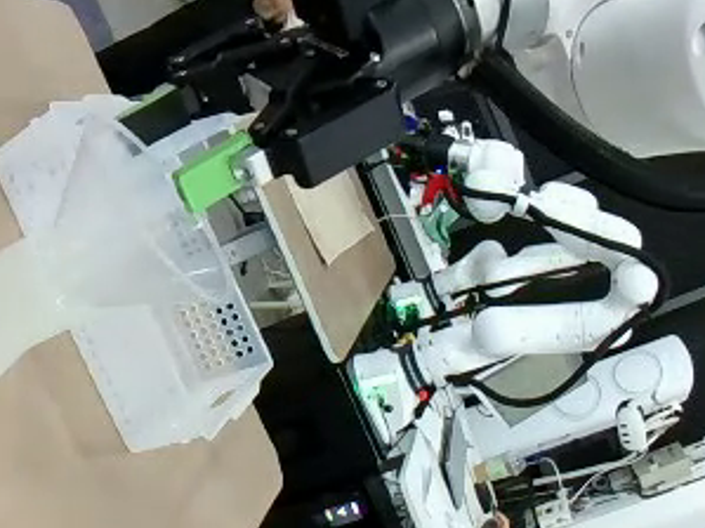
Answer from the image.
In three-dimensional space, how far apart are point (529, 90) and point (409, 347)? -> Roughly 1499 millimeters in a straight line.
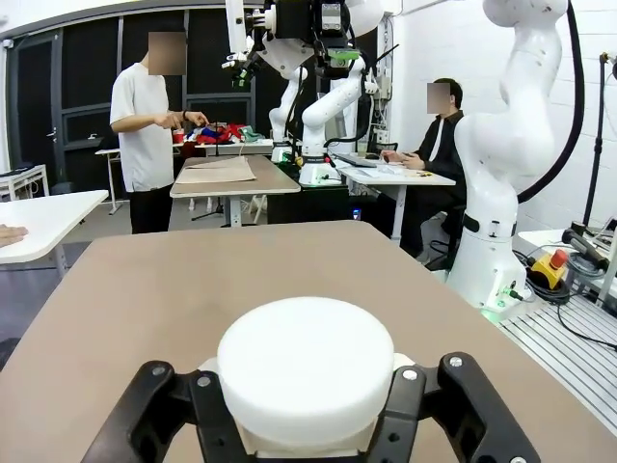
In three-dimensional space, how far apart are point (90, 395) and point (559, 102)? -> Roughly 2986 millimeters in a straight line.
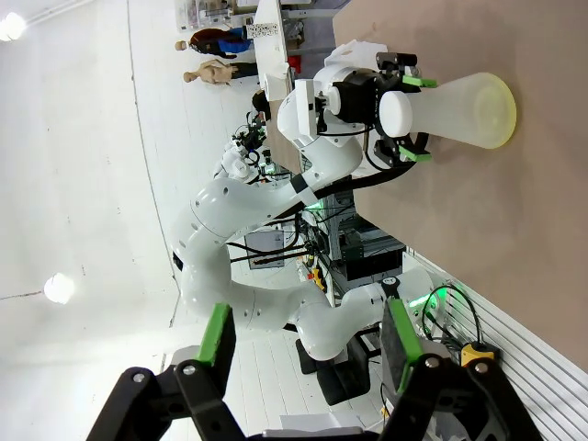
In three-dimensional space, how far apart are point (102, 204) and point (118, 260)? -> Roughly 798 millimeters in a straight line.
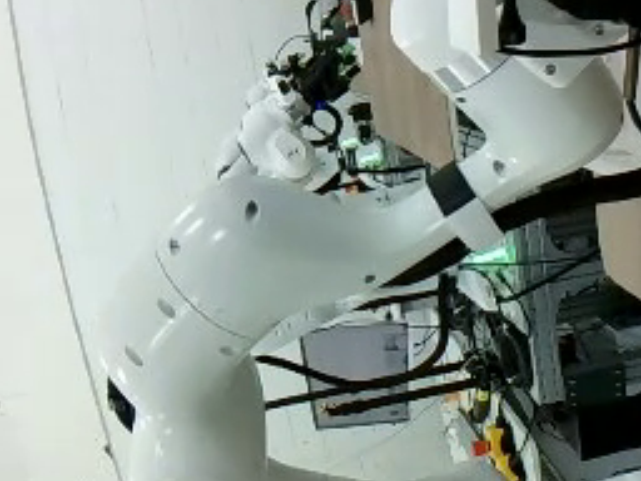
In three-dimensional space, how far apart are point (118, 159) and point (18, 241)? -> Roughly 627 millimeters in a straight line.
